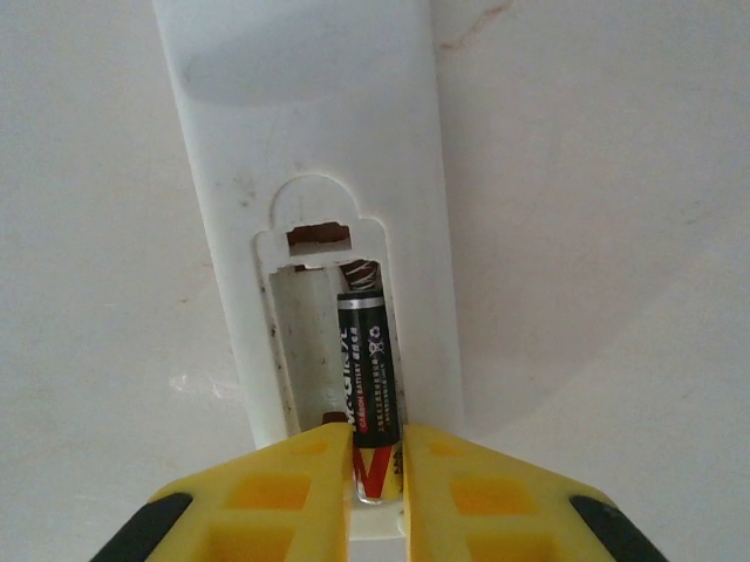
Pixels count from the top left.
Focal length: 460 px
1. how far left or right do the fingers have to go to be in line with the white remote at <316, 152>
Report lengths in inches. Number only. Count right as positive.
-0.5
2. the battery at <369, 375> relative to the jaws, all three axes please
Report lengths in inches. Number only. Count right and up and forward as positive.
(-0.1, 0.6, 0.1)
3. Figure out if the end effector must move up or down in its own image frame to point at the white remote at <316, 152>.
up
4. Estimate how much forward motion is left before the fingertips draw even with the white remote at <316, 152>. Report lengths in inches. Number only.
0.6
